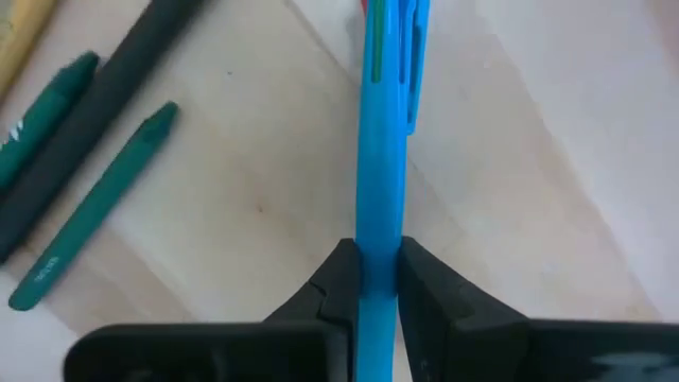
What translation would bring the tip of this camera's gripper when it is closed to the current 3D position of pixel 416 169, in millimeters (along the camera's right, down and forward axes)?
(15, -27, 7)

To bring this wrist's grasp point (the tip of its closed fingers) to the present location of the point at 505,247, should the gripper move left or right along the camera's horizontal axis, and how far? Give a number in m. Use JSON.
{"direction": "right", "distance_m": 0.049}

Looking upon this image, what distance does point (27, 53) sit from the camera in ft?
0.335

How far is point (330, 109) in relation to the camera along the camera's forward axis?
4.35 inches

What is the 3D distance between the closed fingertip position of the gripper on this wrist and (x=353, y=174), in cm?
2.7

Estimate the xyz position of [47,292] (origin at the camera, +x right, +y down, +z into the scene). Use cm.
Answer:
(-10.3, 3.5, 12.0)

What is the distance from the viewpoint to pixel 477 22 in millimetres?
106

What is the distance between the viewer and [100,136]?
4.24 inches

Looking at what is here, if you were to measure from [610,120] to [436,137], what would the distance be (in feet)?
0.196

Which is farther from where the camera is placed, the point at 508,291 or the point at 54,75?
the point at 508,291

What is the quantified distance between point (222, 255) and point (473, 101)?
0.326 feet

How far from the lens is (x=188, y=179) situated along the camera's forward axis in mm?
114

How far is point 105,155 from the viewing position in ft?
0.363

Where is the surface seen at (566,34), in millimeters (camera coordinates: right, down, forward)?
(71, -51, 108)

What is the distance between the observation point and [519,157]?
117 millimetres

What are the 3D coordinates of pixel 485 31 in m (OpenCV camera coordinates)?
(0.045, -0.051, 0.107)

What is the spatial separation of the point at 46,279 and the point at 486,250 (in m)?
0.152

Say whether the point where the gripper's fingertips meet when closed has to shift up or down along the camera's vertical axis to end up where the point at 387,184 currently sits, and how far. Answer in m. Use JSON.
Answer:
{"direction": "up", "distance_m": 0.021}

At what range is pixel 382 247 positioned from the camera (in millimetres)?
96

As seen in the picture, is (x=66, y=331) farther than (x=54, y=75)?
Yes

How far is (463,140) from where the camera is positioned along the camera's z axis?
0.377 ft

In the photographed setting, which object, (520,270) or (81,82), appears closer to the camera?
(81,82)

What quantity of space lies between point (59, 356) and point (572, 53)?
0.208m

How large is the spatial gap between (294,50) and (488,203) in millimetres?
82

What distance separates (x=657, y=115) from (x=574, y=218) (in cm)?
4.3
